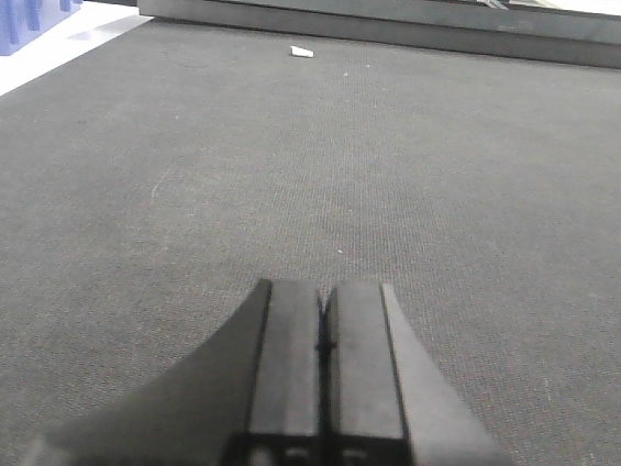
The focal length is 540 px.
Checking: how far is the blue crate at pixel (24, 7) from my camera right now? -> Maybe 81.4 cm.
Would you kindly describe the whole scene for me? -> A wide, dark grey textured surface fills most of the view, with a few pale specks and a small white object towards the back. A grey raised bar runs along the far edge, and part of a blue-purple item sits on a white area in the top left corner. The dark jaws of the gripper are at the bottom centre.
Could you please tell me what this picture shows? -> It shows a mostly empty dark grey, fabric-like surface seen from just above a gripper, with a small white object near the far edge and part of a blue-purple item in the top left corner.
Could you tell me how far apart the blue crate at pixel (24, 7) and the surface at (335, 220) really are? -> Close to 70.2 cm.
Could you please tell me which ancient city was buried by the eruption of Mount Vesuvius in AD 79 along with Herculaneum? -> Pompeii
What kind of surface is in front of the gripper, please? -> A dark grey, fabric-like surface
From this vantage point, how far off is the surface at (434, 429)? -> About 7.3 cm.
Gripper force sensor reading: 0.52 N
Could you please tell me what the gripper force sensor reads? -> The gripper force sensor reads 0.52 N.
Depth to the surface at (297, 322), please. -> Its depth is about 9.7 cm.
